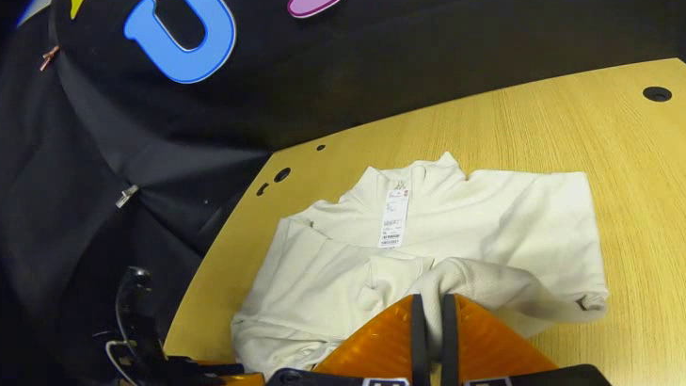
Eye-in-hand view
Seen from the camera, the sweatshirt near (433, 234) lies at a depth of 14.4 inches.
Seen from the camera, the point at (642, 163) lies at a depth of 9.2 inches.
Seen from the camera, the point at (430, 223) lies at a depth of 15.0 inches.
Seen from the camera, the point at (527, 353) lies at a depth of 3.1 inches.
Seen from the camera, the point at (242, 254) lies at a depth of 23.8 inches.
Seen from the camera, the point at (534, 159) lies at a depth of 14.2 inches.
